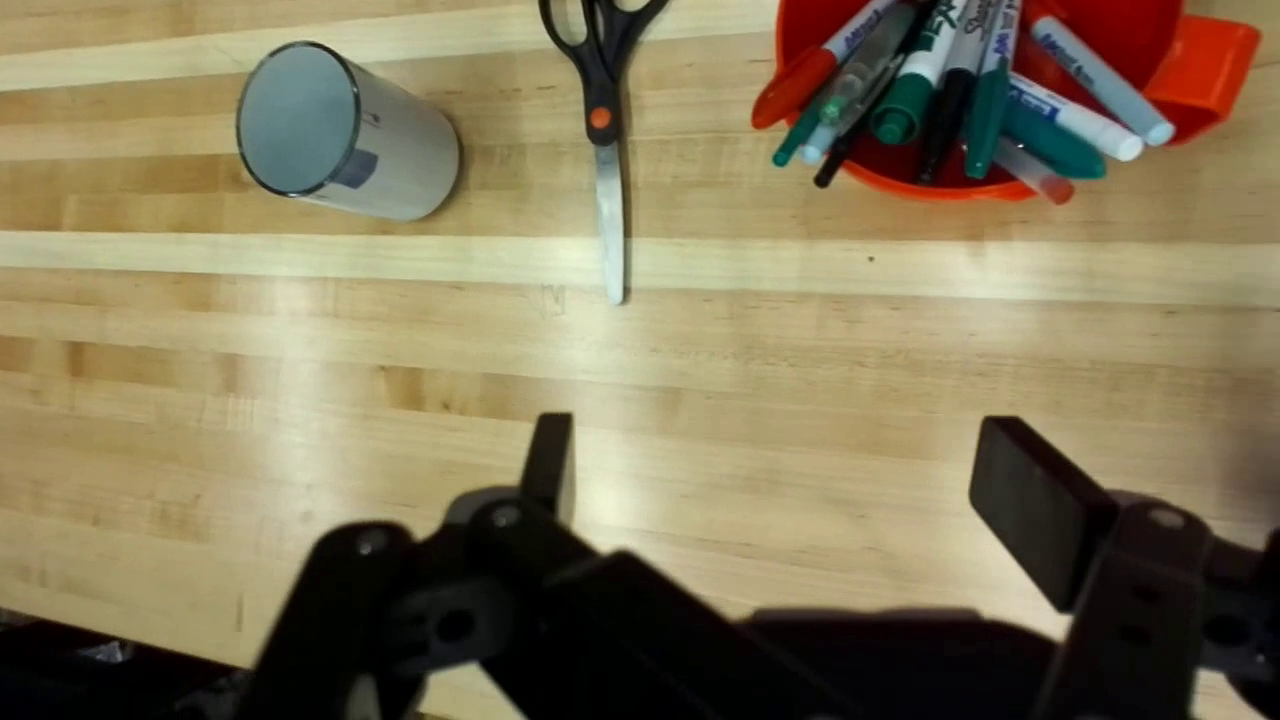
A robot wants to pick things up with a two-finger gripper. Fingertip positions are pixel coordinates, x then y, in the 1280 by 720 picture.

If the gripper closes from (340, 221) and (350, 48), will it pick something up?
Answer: Yes

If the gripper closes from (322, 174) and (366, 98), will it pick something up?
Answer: No

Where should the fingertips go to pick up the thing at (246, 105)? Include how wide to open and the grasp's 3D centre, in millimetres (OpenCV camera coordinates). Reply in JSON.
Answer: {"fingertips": [[319, 220], [366, 48]], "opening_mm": 90, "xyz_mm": [-153, -115, 376]}

